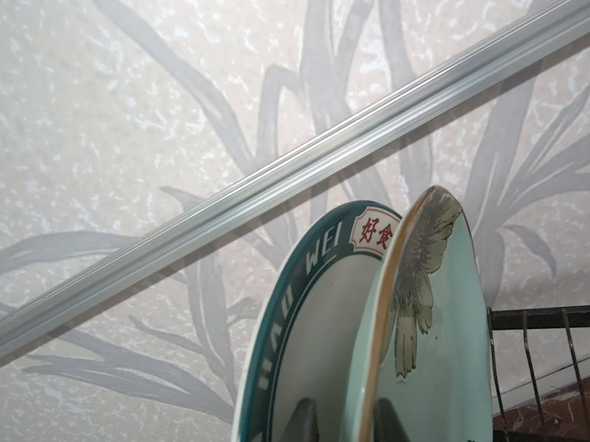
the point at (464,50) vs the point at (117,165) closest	the point at (464,50)
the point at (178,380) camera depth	45.8 centimetres
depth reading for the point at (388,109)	26.6 centimetres
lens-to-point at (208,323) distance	41.8 centimetres
